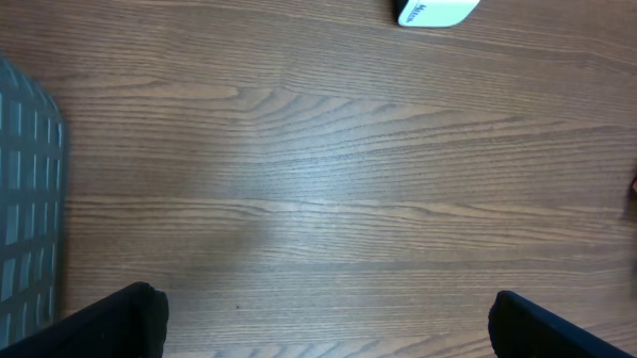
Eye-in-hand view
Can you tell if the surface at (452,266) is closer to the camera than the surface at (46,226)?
no
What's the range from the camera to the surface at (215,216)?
approximately 37.4 cm
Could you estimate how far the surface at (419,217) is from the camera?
approximately 42.3 cm
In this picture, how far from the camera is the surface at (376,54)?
approximately 41.9 cm
